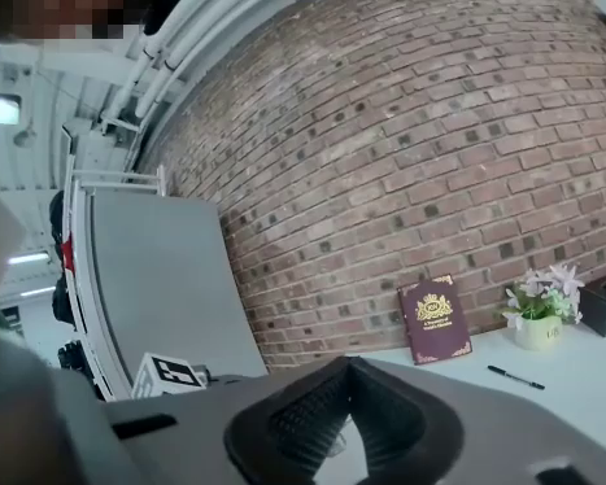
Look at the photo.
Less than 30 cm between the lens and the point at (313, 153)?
no

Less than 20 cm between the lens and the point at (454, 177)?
no

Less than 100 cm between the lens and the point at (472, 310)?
yes

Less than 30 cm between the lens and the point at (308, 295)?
no

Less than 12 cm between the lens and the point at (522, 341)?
no

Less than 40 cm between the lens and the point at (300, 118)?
no

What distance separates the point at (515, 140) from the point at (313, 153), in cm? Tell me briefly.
The estimated distance from the point at (313, 153) to the point at (515, 140) is 66.8 cm.

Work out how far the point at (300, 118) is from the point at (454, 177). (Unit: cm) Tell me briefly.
The point at (454, 177) lies at a distance from the point at (300, 118) of about 59.6 cm.

